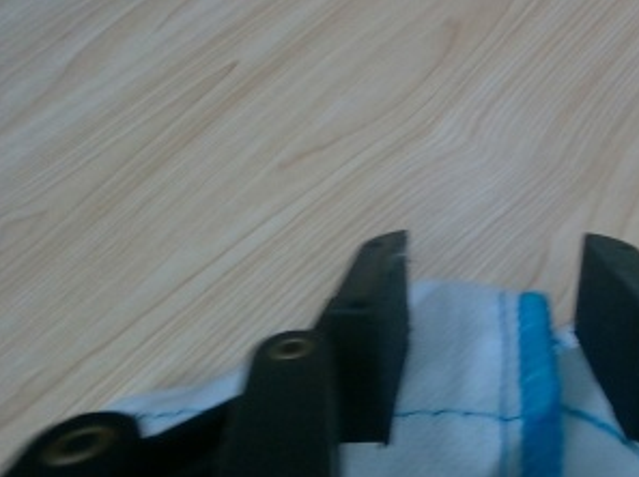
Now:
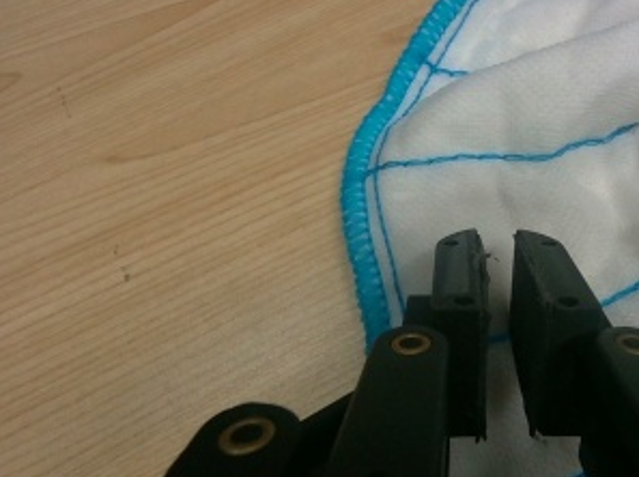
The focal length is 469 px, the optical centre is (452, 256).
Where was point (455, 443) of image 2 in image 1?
on the gripper
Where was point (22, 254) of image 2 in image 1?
out of view
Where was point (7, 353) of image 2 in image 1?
out of view
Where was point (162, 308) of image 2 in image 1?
out of view
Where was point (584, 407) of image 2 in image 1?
on the gripper
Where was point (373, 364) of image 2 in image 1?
on the gripper
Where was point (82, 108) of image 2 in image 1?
out of view
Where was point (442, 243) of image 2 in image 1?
on the gripper
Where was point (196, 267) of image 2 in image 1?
out of view
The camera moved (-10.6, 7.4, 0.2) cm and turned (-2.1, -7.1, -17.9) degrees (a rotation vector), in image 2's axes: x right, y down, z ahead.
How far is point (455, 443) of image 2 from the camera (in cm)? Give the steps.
Match in image 1: it moves with the camera, so can't triangulate
Depth ≈ 8.8 cm
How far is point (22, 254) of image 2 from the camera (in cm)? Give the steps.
Match in image 1: out of view, so can't triangulate
Depth ≈ 12.4 cm
